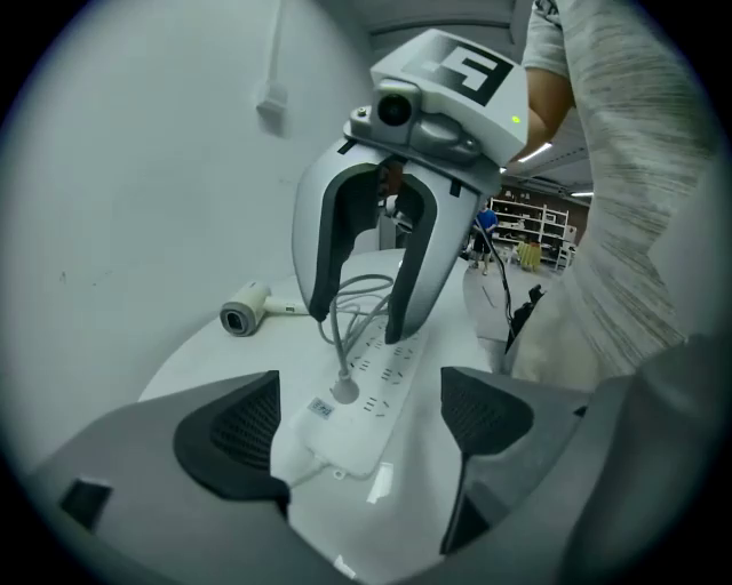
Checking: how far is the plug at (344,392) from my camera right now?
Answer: about 0.170 meters
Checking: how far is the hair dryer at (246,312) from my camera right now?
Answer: about 0.266 meters
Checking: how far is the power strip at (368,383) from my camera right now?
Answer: about 0.194 meters
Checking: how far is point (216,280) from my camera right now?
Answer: about 0.337 meters
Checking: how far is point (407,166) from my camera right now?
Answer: about 0.103 meters
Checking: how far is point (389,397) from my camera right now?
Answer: about 0.177 meters
